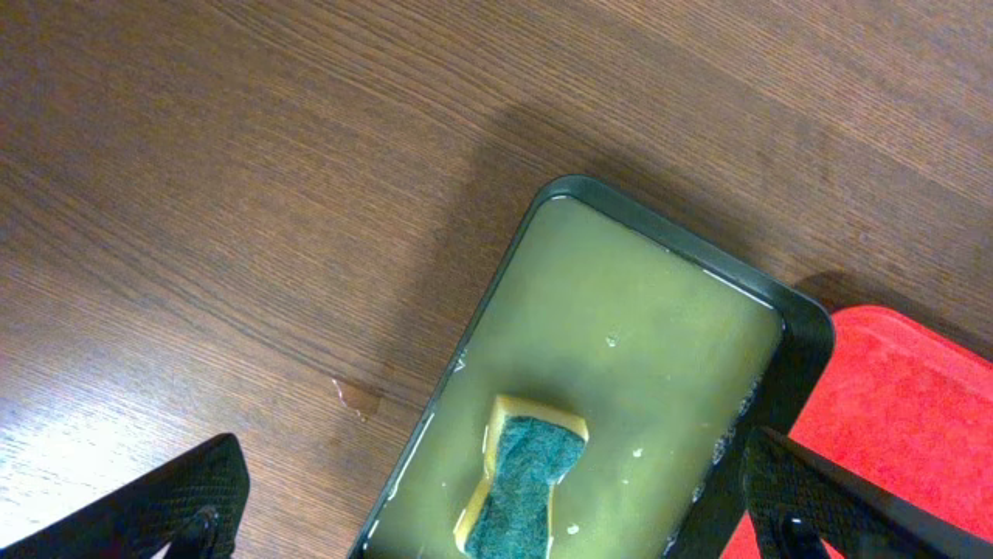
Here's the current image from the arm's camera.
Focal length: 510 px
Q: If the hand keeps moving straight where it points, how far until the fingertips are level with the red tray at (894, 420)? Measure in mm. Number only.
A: 182
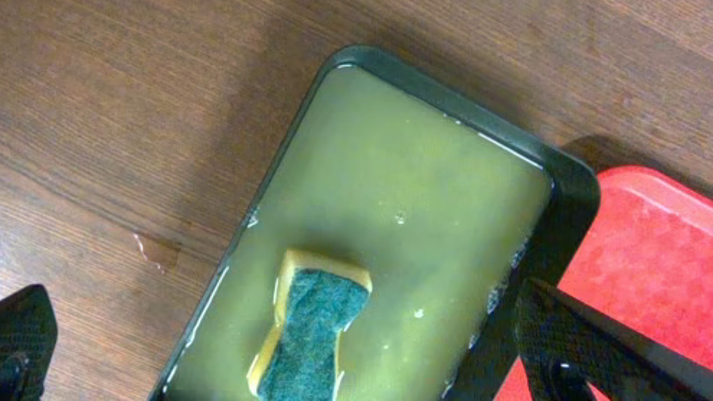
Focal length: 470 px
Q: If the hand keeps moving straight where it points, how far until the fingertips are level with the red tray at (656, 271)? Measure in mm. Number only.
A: 182
